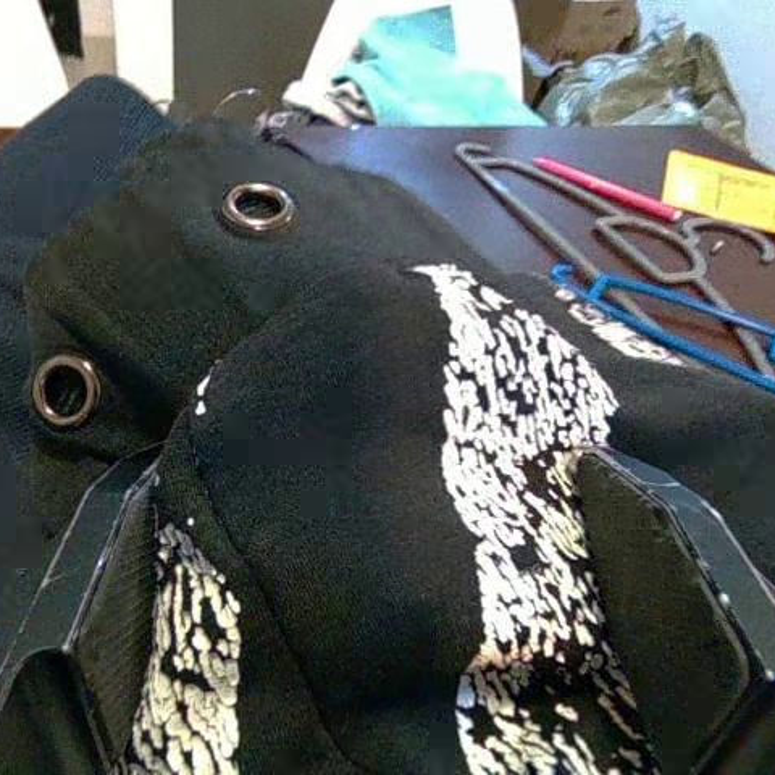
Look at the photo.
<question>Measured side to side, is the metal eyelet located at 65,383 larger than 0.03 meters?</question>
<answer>no</answer>
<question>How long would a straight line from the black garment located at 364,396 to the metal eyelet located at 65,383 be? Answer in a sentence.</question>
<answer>The straight-line distance between the black garment located at 364,396 and the metal eyelet located at 65,383 is 0.056 meters.</answer>
